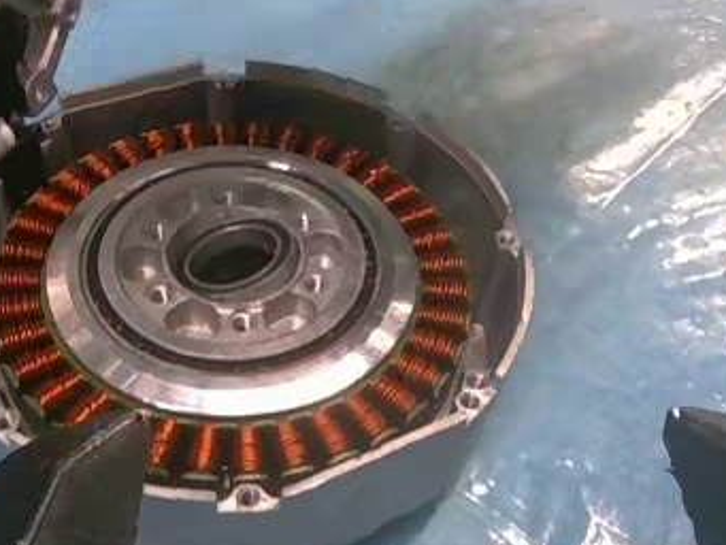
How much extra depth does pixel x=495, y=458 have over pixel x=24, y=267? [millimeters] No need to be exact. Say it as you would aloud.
Twenty-two millimetres.
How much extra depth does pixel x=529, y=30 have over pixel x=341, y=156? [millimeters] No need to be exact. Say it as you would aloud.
One hundred nine millimetres.
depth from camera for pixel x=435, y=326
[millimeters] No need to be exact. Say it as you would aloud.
One hundred thirty-six millimetres.
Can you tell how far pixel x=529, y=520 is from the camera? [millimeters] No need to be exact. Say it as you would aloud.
One hundred forty-eight millimetres.
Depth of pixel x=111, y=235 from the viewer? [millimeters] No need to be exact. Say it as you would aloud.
One hundred thirty-eight millimetres.
